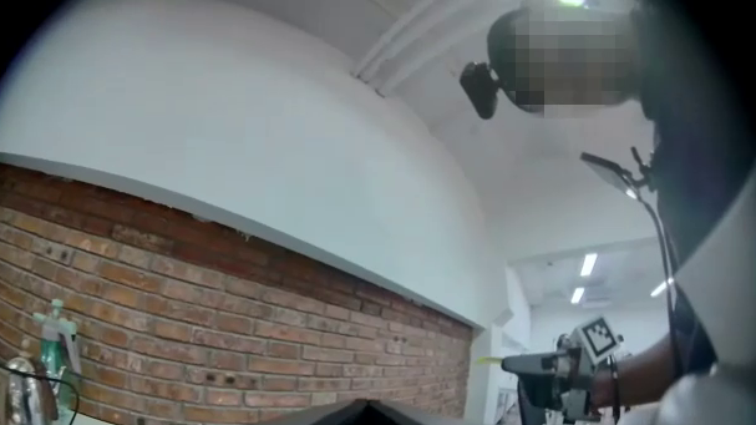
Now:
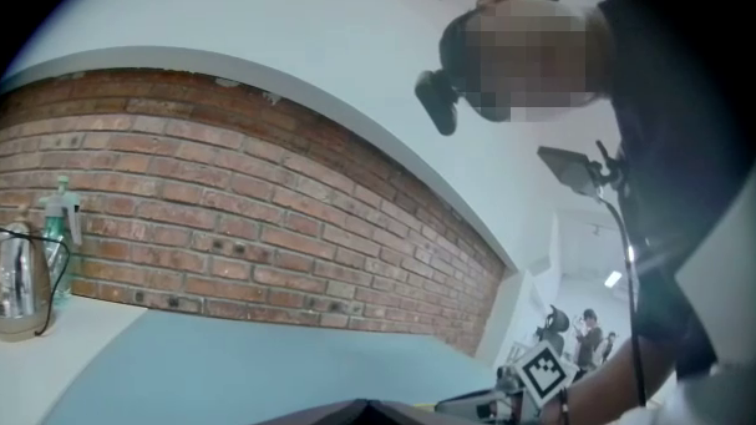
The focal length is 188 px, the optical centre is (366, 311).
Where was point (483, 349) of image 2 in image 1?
[470, 407]
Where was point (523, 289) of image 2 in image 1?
[494, 341]
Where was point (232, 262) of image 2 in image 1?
[224, 391]
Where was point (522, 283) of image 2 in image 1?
[492, 337]
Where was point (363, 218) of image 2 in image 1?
[335, 332]
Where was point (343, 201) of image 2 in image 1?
[316, 322]
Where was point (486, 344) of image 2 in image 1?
[471, 402]
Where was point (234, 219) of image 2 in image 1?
[223, 354]
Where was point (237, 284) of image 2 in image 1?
[231, 410]
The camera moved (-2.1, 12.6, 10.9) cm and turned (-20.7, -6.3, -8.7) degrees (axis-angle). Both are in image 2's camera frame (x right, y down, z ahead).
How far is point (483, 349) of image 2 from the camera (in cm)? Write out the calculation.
Match in image 1: (470, 407)
Lens distortion: too large to triangulate
Depth ≈ 153.1 cm
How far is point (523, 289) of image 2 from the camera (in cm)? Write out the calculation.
Match in image 1: (494, 341)
Lens distortion: too large to triangulate
Depth ≈ 134.0 cm
